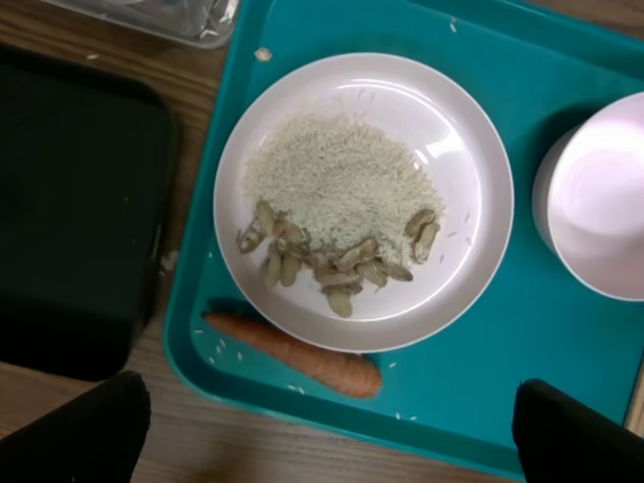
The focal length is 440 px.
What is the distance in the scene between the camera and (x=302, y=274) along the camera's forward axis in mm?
297

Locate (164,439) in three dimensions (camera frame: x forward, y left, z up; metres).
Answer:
(0.328, 0.118, -0.149)

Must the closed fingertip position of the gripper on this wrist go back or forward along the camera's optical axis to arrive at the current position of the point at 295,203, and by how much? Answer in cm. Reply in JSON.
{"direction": "forward", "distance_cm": 18.3}

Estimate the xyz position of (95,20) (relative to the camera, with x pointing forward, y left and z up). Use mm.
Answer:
(272, 140, 137)

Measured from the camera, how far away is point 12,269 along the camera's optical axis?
11.83 inches

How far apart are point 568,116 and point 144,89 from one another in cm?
27.3

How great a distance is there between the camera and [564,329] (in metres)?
0.305

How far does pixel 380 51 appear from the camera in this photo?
10.70 inches

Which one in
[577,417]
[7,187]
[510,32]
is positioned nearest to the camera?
[577,417]

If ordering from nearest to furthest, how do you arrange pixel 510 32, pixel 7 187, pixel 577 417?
pixel 577 417 < pixel 510 32 < pixel 7 187

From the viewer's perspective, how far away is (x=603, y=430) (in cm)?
6.8

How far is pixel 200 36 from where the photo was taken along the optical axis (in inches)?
10.51

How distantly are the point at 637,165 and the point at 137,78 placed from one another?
32.7 cm

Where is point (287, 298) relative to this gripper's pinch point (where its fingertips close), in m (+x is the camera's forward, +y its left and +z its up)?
(0.205, 0.025, -0.005)

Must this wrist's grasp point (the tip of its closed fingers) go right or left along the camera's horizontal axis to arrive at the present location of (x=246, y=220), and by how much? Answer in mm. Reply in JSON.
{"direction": "left", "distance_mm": 51}

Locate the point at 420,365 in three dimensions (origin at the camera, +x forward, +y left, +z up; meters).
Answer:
(0.312, -0.071, -0.089)

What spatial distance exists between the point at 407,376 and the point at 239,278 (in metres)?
0.140

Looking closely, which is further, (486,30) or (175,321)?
(175,321)

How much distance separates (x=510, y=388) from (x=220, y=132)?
270mm

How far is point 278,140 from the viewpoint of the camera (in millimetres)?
277

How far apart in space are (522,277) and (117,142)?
0.285 metres

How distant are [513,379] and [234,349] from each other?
0.203 m

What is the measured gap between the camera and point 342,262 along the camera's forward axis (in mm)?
274

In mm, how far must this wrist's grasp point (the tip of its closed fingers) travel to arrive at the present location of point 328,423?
234

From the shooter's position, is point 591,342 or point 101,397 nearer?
point 101,397

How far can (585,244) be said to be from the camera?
0.291 m
